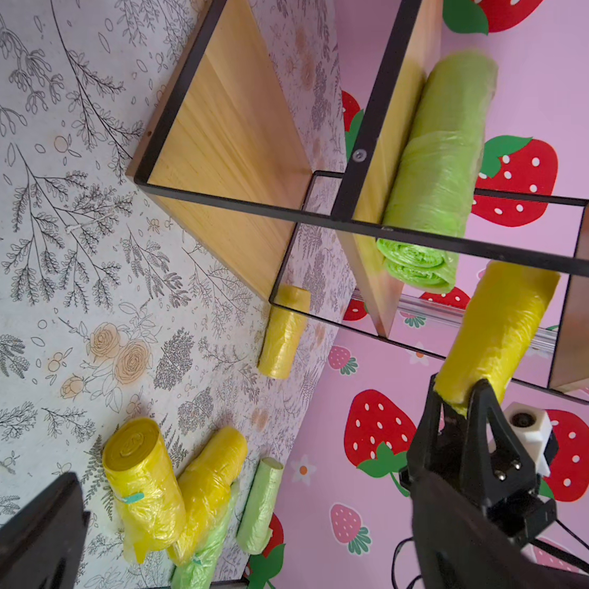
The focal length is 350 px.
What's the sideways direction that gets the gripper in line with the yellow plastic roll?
Right.
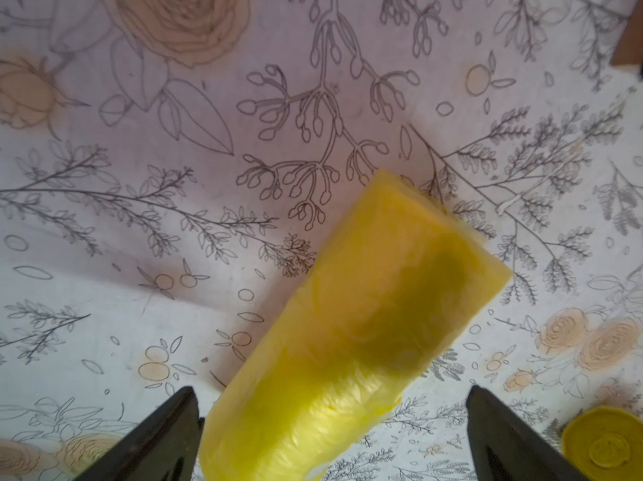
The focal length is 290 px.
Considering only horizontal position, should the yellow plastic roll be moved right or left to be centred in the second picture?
Left.
